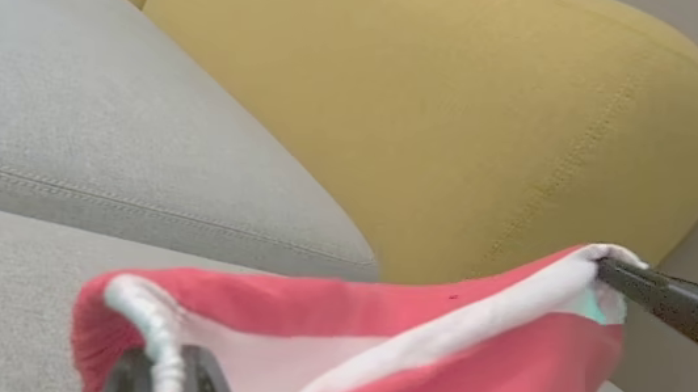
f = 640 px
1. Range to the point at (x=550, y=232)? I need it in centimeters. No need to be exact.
Depth: 76 centimeters.
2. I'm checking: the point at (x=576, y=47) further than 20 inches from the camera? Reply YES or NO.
YES
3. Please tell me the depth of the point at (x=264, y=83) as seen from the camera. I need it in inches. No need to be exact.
Approximately 43 inches.
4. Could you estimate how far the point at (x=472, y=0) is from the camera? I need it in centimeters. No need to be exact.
The depth is 88 centimeters.
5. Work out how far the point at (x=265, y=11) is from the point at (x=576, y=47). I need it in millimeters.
Around 558 millimeters, point to point.
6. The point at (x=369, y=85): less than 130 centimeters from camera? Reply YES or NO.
YES
